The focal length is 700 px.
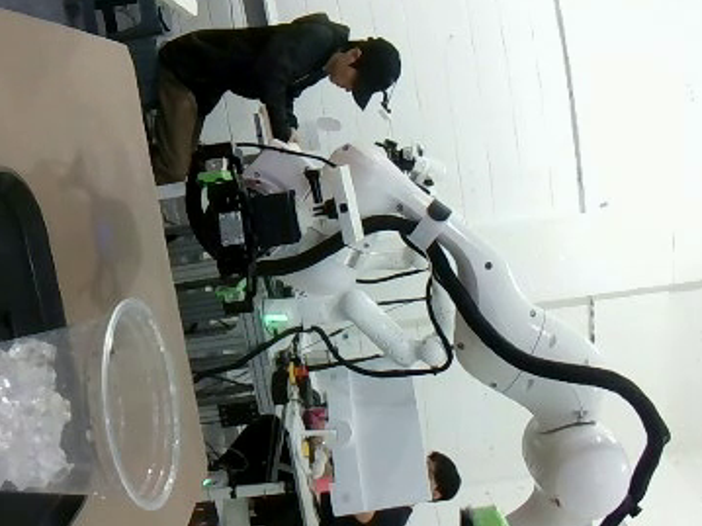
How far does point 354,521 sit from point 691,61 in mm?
3320

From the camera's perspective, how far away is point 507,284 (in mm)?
796

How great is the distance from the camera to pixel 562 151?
403.1cm

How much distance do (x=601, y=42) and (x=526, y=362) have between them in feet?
12.18

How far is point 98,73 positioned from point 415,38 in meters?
3.46

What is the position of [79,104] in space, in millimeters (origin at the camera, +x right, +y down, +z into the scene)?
(-261, -162, 646)

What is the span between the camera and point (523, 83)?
3.96 metres

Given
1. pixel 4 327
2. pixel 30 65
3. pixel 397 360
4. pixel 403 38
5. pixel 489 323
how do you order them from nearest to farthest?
pixel 4 327, pixel 30 65, pixel 489 323, pixel 397 360, pixel 403 38

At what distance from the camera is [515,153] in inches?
159.33

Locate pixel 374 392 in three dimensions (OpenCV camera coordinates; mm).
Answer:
(96, 497, 2701)

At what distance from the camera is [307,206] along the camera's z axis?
2.350 feet

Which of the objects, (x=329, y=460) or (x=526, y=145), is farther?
(x=526, y=145)

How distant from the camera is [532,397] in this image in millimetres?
788

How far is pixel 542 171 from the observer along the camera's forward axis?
4.06 meters

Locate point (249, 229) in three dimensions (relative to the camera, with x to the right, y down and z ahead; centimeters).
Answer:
(-9.3, -3.2, 64.3)

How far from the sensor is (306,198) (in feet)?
2.33

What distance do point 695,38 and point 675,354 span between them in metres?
1.99

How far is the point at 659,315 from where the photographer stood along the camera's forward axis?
418.7 centimetres

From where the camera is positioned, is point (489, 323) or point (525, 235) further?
point (525, 235)

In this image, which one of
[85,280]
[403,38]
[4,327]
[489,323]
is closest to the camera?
[4,327]

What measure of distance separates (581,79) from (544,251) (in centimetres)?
105.3

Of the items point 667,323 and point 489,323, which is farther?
point 667,323

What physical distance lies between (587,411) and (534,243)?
11.433 ft
